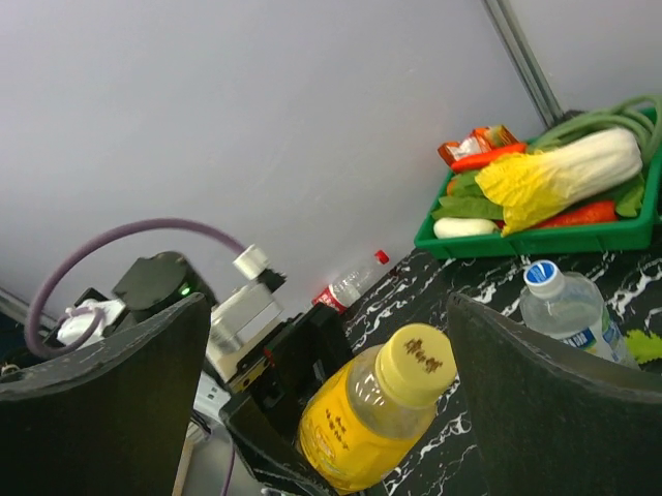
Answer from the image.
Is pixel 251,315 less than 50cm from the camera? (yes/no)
Yes
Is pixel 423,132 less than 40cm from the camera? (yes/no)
No
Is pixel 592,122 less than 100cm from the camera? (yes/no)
Yes
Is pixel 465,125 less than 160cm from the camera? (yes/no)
Yes
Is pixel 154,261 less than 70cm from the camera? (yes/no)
Yes
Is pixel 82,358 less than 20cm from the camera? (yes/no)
Yes
